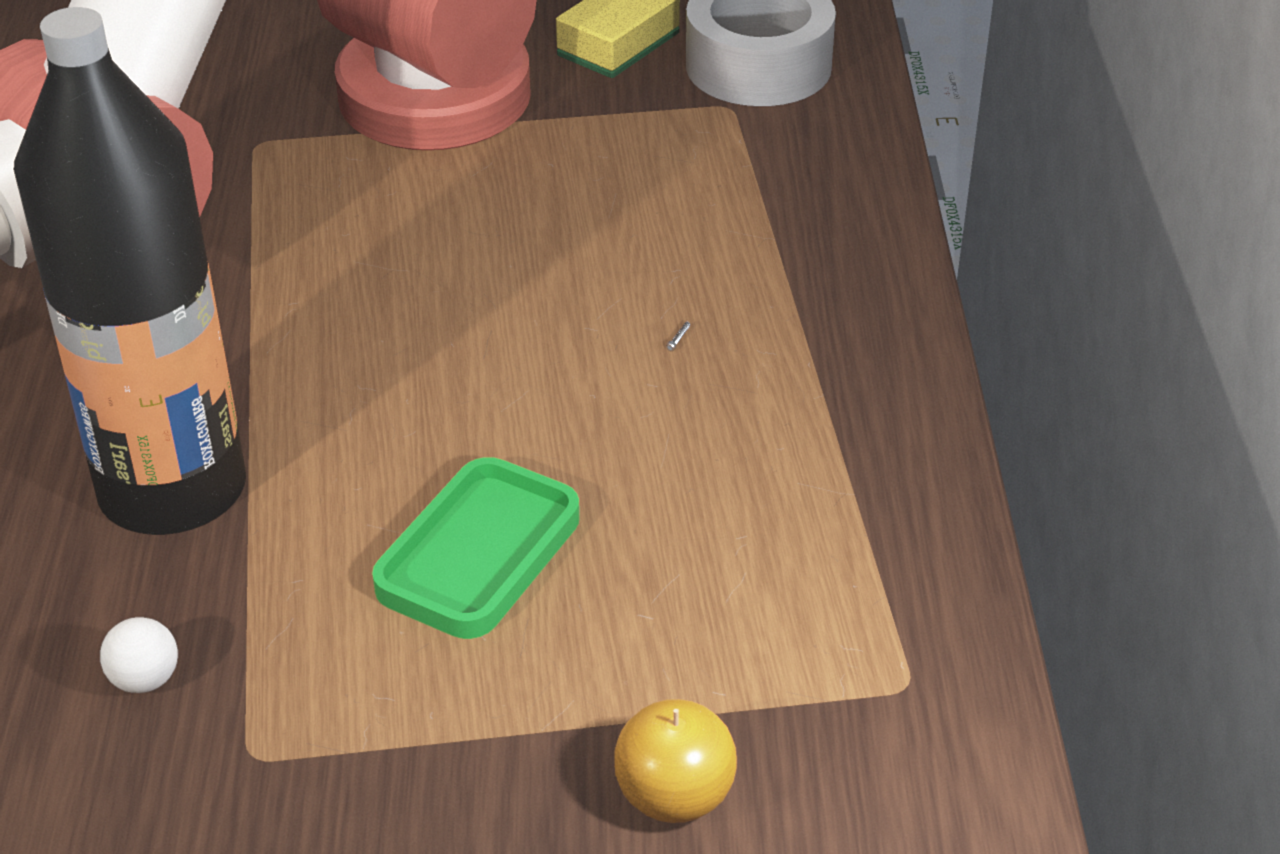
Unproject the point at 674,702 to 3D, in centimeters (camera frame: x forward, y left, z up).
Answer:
(100.1, -1.7, -13.7)

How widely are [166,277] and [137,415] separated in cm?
9.0

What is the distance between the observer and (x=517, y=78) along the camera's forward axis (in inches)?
57.59

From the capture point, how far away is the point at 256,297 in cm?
132.7

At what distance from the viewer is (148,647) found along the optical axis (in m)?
1.05

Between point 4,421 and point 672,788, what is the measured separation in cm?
51.5

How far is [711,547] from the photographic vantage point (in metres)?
1.15

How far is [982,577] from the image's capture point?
1136mm

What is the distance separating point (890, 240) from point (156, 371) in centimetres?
52.8

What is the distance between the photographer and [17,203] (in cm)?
118.0

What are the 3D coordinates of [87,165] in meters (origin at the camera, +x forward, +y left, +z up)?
(1.003, 0.275, 0.130)

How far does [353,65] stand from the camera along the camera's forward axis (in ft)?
4.84

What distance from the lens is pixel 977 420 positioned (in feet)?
4.05

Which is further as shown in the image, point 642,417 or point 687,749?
point 642,417

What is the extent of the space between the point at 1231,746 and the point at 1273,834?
102mm

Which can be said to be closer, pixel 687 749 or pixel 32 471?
pixel 687 749

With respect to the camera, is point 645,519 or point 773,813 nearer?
point 773,813
